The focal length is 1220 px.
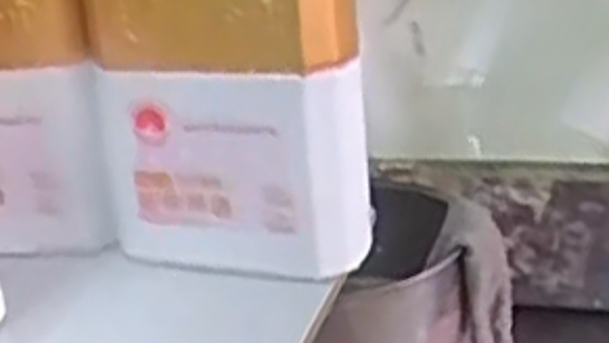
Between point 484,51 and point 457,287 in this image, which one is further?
point 484,51

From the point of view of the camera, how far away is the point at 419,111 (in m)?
0.907

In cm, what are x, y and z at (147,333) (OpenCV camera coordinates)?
(-7.3, 7.5, 56.3)

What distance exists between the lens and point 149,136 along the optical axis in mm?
517

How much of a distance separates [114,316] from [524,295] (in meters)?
0.263

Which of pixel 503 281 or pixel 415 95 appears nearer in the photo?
pixel 503 281

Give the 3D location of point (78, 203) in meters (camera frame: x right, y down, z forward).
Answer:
(-0.103, 0.015, 0.553)

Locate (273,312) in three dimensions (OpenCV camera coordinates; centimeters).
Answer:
(-1.4, 6.2, 53.8)

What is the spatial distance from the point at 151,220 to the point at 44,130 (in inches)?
2.52

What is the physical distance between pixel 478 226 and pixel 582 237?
0.084 m

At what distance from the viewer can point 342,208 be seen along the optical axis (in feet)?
1.679

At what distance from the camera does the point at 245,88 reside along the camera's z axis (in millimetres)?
492

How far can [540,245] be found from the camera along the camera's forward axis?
69.2 cm

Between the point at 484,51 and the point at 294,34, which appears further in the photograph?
the point at 484,51

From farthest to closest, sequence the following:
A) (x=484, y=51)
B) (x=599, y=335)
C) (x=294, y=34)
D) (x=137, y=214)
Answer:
(x=484, y=51) > (x=599, y=335) > (x=137, y=214) > (x=294, y=34)

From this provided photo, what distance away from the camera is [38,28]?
20.83 inches

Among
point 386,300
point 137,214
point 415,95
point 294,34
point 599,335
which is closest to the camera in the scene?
point 294,34

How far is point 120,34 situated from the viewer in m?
0.511

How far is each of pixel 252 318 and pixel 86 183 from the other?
9.7 cm

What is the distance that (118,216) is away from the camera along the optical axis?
0.551 m

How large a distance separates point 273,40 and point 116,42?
7.2 centimetres

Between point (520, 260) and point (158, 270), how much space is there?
0.242 metres

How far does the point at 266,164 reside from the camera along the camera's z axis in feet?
1.641
